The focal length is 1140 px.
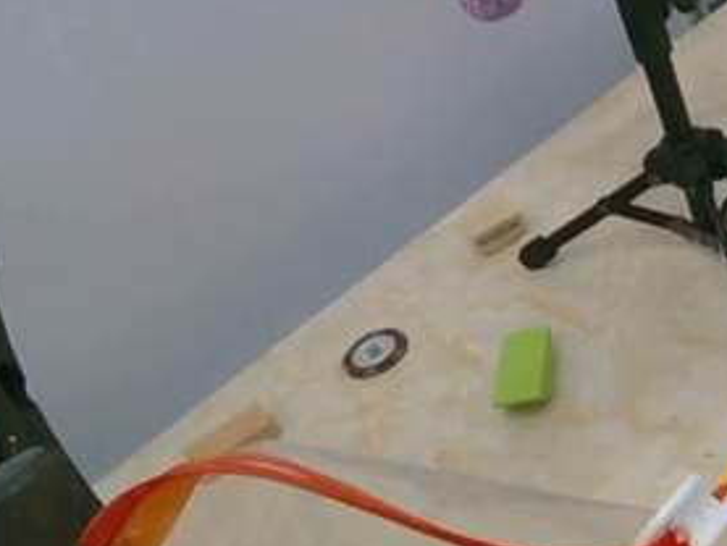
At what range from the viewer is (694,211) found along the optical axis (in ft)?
1.891

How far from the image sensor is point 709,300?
0.561 metres

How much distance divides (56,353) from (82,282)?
0.152 ft

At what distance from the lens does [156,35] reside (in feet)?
2.270

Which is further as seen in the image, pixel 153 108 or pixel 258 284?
pixel 258 284

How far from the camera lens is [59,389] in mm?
712

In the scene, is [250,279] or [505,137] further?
[505,137]

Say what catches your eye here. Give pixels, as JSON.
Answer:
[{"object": "white slider", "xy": [686, 518]}]

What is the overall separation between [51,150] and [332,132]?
0.184m

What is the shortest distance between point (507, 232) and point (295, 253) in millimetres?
158

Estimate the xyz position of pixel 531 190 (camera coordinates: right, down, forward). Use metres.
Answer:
(0.109, -0.053, 0.728)

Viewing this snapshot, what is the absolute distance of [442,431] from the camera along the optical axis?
570mm

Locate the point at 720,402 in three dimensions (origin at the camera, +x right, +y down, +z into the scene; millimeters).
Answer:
(161, 59, 501)

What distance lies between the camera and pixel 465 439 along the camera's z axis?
21.98 inches

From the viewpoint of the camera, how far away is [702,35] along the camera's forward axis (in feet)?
2.654

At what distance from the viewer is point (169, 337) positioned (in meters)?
0.741

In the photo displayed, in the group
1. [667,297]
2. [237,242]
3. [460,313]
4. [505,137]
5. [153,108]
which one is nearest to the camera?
[667,297]

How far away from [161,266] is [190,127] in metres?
0.089
